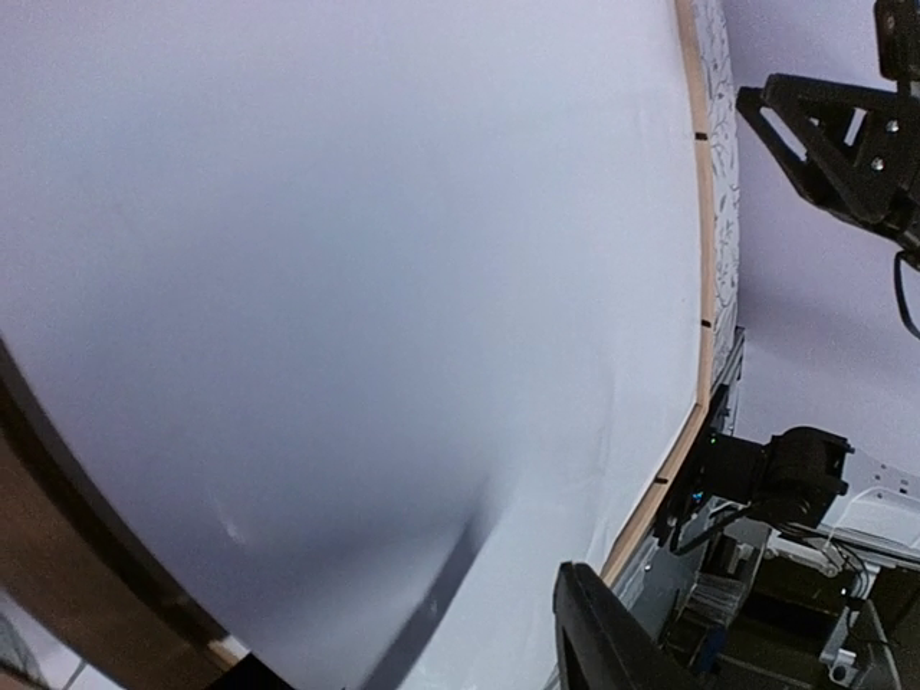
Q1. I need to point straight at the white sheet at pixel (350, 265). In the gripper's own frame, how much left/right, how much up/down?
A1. left 0.9 in and up 2.2 in

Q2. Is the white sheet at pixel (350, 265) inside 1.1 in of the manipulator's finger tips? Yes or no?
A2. no

